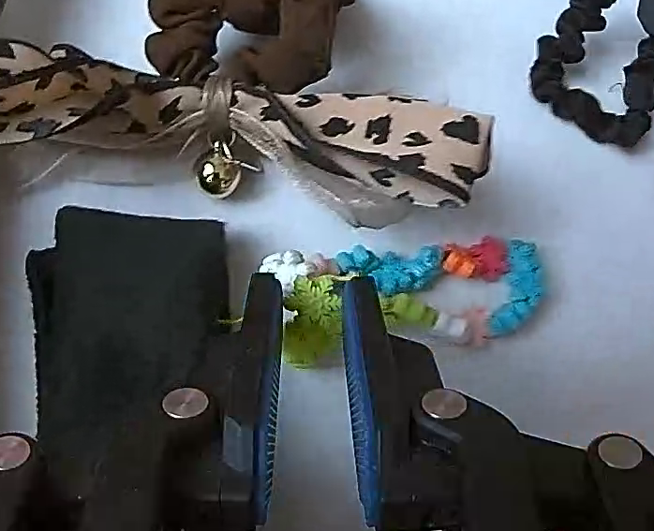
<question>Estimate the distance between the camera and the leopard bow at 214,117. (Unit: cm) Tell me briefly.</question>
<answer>Somewhere near 14.9cm.</answer>
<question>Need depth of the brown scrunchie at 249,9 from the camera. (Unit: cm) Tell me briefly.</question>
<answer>Approximately 14.5cm.</answer>
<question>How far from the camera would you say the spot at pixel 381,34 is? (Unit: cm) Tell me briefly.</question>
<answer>Estimated at 18.7cm.</answer>
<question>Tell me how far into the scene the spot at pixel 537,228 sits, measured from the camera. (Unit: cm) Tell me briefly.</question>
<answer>Looks like 18.1cm.</answer>
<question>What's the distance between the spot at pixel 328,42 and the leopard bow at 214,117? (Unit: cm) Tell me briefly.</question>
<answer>Straight line: 3.7cm.</answer>
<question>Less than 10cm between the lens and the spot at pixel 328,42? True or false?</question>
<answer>False</answer>
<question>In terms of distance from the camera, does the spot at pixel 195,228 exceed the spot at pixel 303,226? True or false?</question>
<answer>False</answer>
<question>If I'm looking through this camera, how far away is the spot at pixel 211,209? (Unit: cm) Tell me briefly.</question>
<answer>About 16.4cm from the camera.</answer>
